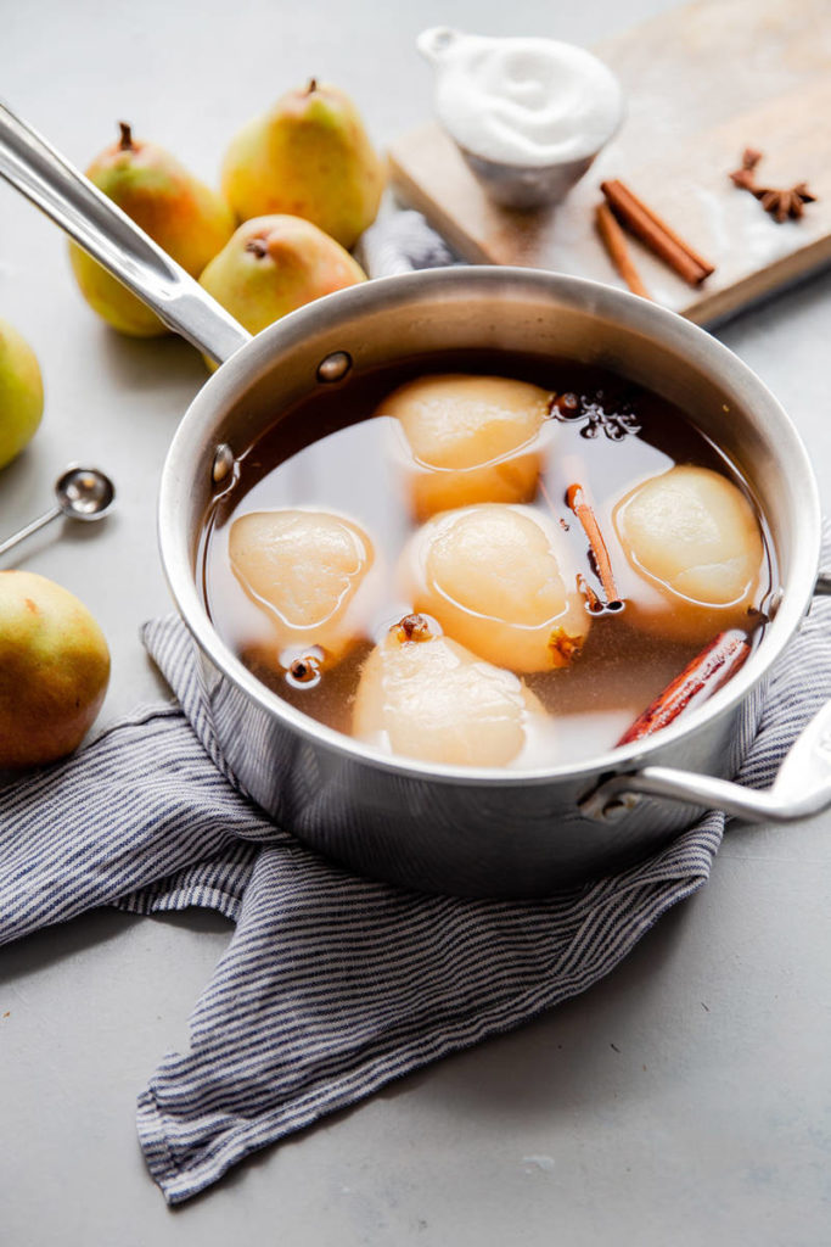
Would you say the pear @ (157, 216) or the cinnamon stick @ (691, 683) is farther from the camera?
the pear
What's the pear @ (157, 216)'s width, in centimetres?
6.4 cm
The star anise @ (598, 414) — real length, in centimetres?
3.5 cm
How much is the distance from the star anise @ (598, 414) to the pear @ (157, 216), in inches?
8.2 in
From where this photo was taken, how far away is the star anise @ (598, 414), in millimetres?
712 mm
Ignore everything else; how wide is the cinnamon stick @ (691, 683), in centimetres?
1.2 cm
